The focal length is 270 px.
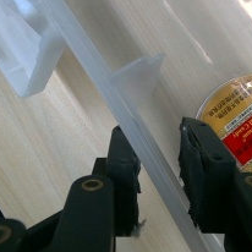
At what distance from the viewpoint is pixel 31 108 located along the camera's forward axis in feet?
0.590

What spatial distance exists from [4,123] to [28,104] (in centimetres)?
2.1

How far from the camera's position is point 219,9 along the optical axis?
16.9cm

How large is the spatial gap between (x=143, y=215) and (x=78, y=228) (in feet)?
0.412

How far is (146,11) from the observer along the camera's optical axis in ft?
0.568

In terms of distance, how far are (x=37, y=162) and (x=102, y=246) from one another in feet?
0.458

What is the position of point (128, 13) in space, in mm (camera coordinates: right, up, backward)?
(2, 74, -174)

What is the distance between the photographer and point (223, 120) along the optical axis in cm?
14.4

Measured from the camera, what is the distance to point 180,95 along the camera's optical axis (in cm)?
17.2

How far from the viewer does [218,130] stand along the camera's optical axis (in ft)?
0.473

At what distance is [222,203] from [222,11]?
0.141 meters

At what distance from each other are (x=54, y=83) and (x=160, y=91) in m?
0.071

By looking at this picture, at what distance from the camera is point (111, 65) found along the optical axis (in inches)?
6.91

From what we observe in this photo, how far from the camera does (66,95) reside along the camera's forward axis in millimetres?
178

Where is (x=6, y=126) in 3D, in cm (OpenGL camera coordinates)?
(-8.0, 0.0, -18.1)

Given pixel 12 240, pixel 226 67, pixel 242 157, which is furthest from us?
pixel 226 67

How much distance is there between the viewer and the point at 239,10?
0.168m

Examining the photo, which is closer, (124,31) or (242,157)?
(242,157)

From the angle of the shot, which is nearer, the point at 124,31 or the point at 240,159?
the point at 240,159

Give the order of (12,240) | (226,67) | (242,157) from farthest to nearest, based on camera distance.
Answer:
1. (226,67)
2. (242,157)
3. (12,240)

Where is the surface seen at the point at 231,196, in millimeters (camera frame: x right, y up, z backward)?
(28, -18, -68)

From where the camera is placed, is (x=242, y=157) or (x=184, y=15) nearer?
(x=242, y=157)

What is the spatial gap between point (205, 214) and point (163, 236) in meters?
0.109
